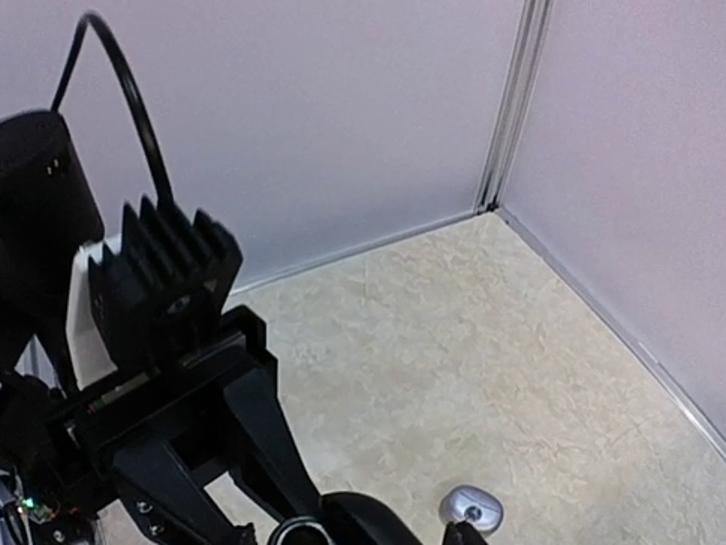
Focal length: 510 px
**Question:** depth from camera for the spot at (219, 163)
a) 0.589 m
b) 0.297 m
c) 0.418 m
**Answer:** a)

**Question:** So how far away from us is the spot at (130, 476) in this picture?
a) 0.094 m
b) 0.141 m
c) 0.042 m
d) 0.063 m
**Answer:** b)

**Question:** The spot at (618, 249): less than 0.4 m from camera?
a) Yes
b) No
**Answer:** b)

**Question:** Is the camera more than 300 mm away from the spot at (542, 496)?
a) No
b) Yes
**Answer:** b)

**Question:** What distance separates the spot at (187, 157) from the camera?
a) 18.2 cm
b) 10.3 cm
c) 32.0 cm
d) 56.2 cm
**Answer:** d)

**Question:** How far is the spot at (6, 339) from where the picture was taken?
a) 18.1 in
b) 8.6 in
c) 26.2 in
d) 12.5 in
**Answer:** b)

